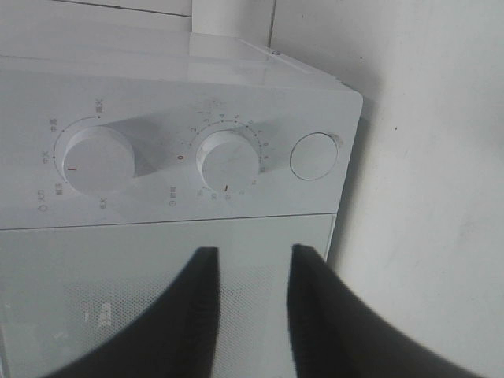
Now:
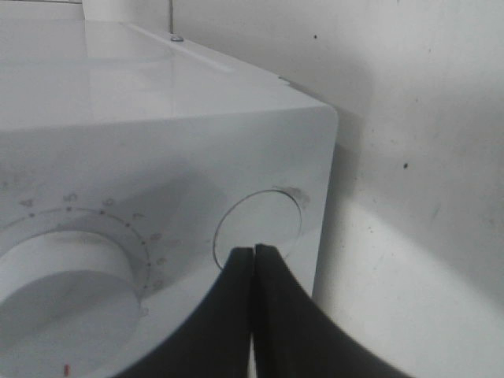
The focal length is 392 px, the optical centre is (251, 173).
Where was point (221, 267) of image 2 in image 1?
[292, 170]
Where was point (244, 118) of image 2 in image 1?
[314, 93]
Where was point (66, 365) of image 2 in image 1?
[226, 185]
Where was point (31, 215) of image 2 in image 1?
[222, 121]
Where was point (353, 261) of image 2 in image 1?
[366, 186]
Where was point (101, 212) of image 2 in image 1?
[247, 126]
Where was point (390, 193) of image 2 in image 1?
[387, 144]
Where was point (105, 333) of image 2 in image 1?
[243, 176]
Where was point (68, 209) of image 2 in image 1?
[235, 121]
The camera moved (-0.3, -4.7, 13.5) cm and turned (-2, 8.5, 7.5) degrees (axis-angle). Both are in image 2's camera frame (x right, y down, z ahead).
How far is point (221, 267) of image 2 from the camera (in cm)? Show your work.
Match in image 1: (292, 170)
Lens distortion: small
Corrected for the turn = (292, 170) rotated by (2, -8.5, -7.5) degrees = (232, 155)
Disparity in y = 155 - 267 = -112 px
Pixels from centre = 155 - 173 = -18 px
Depth = (focal length * move down - pixels from centre * move ahead) / disparity = (392 * (-4.7) - (-18) * 13.5) / (-112) = (-1842.4 - (-243)) / (-112) = -1599.4 / (-112) = 14.3 cm
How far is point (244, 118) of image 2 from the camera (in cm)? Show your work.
Match in image 1: (314, 93)
Lens distortion: small
Corrected for the turn = (314, 93) rotated by (2, -8.5, -7.5) degrees = (244, 76)
Disparity in y = 76 - 118 = -42 px
Pixels from centre = 76 - 173 = -97 px
Depth = (focal length * move down - pixels from centre * move ahead) / disparity = (392 * (-4.7) - (-97) * 13.5) / (-42) = (-1842.4 - (-1309.5)) / (-42) = -532.9 / (-42) = 12.7 cm
